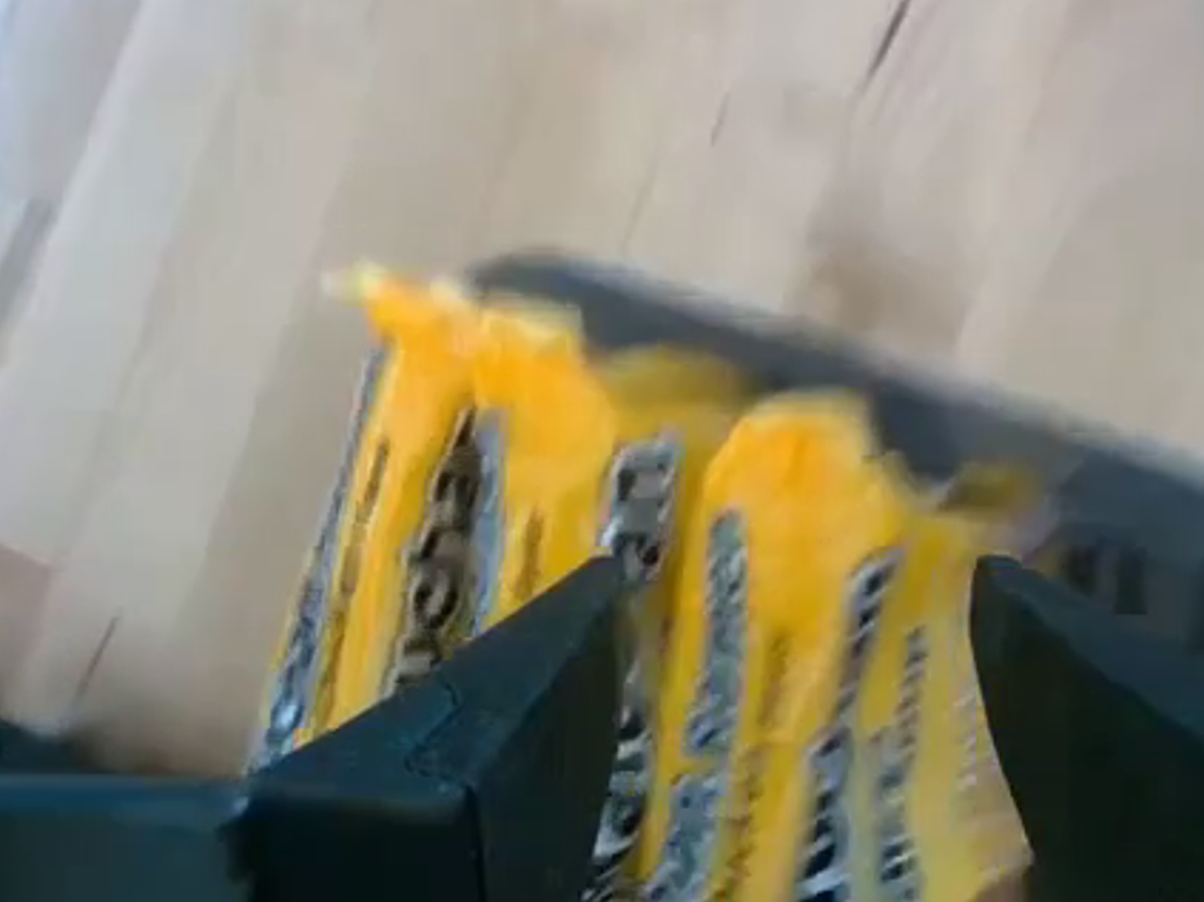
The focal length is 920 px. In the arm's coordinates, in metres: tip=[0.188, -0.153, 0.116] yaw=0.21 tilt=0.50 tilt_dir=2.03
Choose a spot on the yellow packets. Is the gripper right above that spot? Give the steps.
Yellow packets: at (787, 633)
Spot straight below the gripper: (806, 584)
Error right in the picture ≈ -0.004 m
Error up in the picture ≈ -0.007 m
Picture right, in the arm's axes = (cos(yaw), sin(yaw)) = (cos(0.21), sin(0.21)) = (0.978, 0.208)
Picture up, in the arm's axes = (-sin(yaw), cos(yaw)) = (-0.208, 0.978)
Move = error right × picture right + error up × picture up = -0.004 × (0.978, 0.208) + (-0.007) × (-0.208, 0.978) = (-0.002, -0.008) m
Target = tip + move = (0.188, -0.153) + (-0.002, -0.008) = (0.186, -0.161) m
Length of the move = √((-0.002)² + (-0.008)²) = 0.008 m
Lined up (within 0.02 m)? 0.008 < 0.02, so yes
